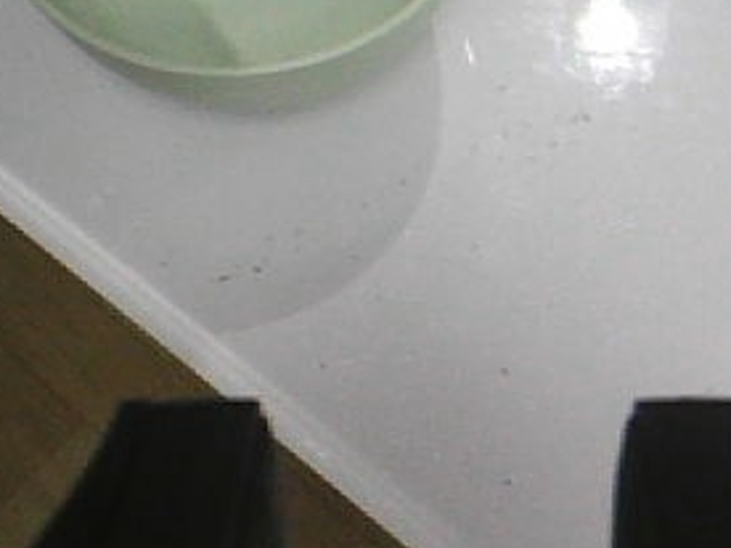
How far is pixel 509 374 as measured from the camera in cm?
35.2

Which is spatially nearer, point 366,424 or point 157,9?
point 366,424

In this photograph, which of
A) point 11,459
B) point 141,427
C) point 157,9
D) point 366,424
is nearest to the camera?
point 141,427

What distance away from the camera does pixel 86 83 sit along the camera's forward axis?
387 mm

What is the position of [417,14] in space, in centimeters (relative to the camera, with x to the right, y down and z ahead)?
(1.3, -6.7, 33.2)

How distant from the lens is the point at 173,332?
36.1cm

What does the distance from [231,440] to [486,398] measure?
25.2 cm

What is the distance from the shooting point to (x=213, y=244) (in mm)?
368

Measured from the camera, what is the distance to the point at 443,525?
0.34m

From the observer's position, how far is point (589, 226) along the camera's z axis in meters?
0.37

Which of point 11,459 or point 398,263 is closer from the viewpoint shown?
point 398,263

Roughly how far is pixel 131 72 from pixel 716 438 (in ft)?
0.83

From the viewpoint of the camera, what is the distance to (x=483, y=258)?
0.36 metres

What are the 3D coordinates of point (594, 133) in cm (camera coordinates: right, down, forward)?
(6.7, -4.1, 37.8)

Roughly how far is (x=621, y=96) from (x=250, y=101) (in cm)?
11.2

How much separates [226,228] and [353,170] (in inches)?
1.57

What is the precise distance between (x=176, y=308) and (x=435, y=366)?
2.87 inches

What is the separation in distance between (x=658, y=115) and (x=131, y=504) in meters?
0.31

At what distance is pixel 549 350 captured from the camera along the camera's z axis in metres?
0.35

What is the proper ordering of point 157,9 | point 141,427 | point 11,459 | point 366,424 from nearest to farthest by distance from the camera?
point 141,427 < point 366,424 < point 157,9 < point 11,459

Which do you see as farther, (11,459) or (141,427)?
(11,459)

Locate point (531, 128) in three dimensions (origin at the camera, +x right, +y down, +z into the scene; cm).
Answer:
(4.9, -4.3, 37.9)

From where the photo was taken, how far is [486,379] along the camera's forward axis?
1.153 feet
